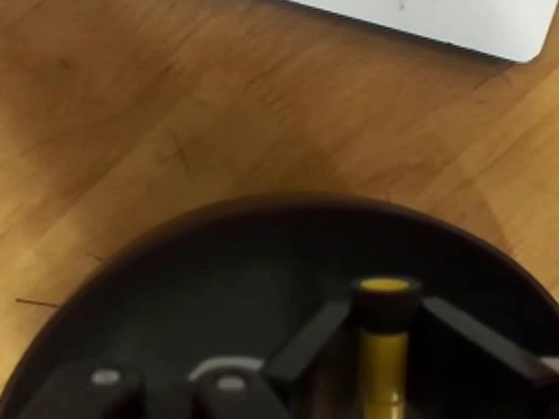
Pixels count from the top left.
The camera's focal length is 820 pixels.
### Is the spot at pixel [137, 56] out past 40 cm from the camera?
No

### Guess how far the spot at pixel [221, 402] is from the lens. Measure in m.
0.118

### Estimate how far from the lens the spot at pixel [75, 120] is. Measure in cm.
26.4

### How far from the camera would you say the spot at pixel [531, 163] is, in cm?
29.0

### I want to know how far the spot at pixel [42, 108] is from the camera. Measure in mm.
261

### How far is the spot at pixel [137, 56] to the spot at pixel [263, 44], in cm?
4.1

